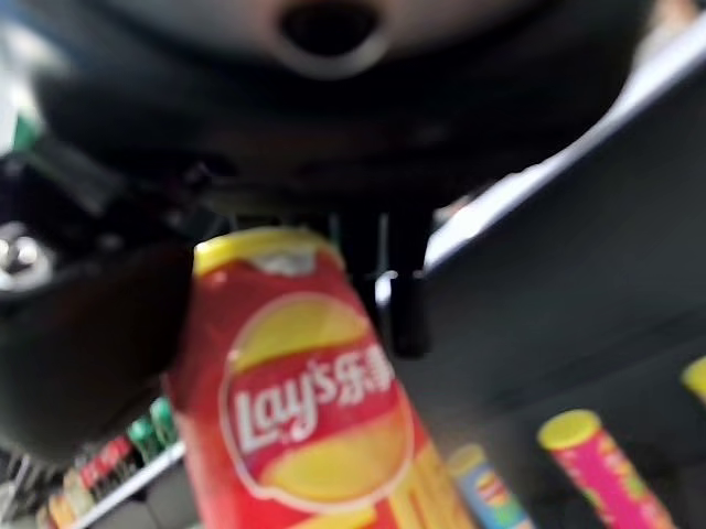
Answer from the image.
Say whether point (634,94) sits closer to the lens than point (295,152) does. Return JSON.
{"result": false}

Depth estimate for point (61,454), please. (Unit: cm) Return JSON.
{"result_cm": 7.6}

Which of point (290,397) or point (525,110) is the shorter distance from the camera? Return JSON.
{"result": "point (525,110)"}

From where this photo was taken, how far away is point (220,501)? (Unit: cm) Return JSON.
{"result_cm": 7.5}

